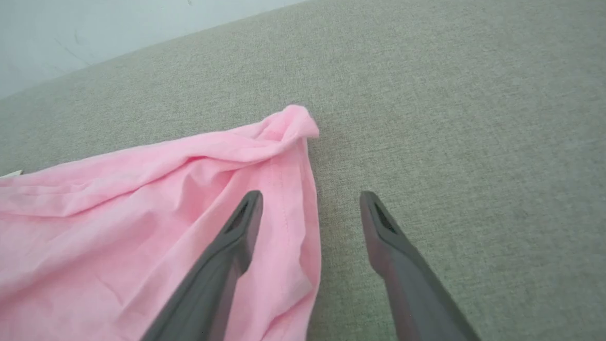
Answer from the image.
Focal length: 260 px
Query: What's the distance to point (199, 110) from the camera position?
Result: I'd estimate 21.3 centimetres.
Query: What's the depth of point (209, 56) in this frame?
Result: Approximately 26.7 centimetres.
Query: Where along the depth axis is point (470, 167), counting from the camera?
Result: 13.9 centimetres from the camera.
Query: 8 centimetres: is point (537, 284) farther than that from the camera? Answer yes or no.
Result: yes
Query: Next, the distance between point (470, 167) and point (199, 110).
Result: Somewhere around 20.1 centimetres.
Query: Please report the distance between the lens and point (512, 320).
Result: Looks like 10.5 centimetres.
